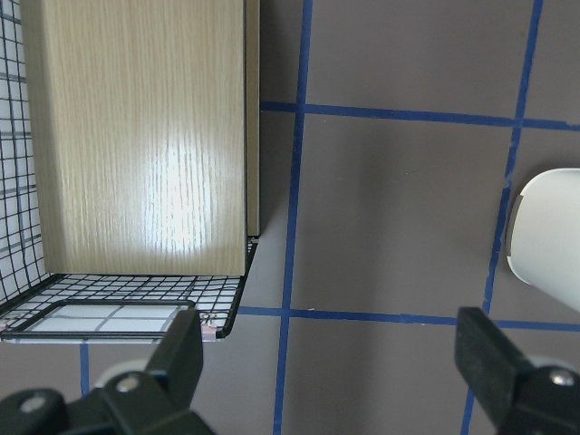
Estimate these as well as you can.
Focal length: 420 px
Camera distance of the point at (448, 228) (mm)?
486
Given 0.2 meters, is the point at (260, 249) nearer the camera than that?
no
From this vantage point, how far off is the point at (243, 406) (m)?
0.511
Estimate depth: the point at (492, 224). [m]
0.486
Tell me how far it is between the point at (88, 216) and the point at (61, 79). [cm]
12.2
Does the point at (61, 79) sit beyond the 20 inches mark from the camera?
no
